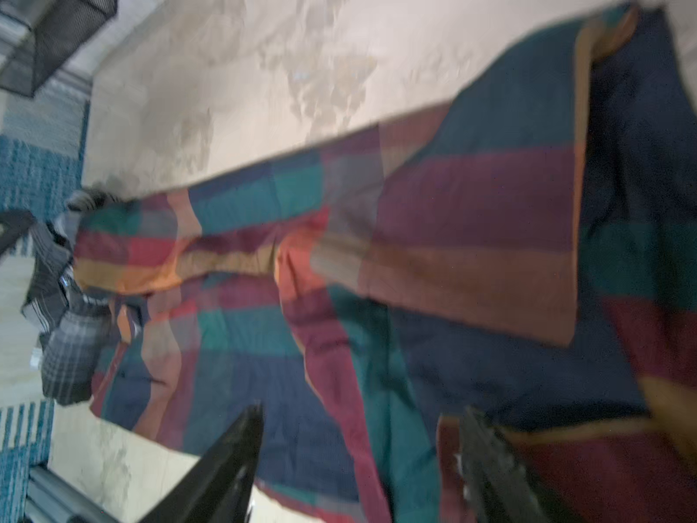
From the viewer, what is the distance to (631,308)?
13.1 cm

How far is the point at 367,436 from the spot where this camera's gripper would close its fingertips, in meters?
0.089

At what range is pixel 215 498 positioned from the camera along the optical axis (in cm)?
6.7

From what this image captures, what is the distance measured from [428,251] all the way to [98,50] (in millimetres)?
789

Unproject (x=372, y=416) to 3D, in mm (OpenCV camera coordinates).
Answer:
(14, 83, 169)

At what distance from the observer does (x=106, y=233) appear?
36.6 centimetres

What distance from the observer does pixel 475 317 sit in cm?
15.0

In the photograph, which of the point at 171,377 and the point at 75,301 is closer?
the point at 171,377

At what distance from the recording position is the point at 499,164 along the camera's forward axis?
0.149 meters

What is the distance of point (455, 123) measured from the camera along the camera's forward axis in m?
0.164

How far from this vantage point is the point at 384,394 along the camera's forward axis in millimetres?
171

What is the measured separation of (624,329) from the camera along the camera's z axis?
0.432ft

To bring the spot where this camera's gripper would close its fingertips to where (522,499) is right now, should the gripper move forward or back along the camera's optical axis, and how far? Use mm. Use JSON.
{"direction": "back", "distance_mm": 36}

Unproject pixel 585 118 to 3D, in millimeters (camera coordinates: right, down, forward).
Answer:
(107, -61, 127)

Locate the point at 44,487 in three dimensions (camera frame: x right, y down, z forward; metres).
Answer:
(-0.519, 0.361, 0.528)

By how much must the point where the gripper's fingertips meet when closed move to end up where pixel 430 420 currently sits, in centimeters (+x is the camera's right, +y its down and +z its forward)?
(4.2, 3.3, 6.6)

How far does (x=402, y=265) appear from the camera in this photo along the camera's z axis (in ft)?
0.554

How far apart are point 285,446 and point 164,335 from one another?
0.194 meters

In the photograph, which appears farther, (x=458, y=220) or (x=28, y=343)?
(x=28, y=343)

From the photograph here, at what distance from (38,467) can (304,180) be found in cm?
75.1

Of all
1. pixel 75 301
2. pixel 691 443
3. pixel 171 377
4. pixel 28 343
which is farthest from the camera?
pixel 28 343

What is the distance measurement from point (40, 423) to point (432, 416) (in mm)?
797

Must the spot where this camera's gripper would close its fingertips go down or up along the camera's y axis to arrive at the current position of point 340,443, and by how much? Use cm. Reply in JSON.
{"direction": "down", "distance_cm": 6.5}

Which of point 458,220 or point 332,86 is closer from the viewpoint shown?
point 458,220

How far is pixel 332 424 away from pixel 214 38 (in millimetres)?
451

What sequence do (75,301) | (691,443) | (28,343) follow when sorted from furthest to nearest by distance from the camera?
(28,343) > (75,301) > (691,443)

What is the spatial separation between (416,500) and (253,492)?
0.178 metres
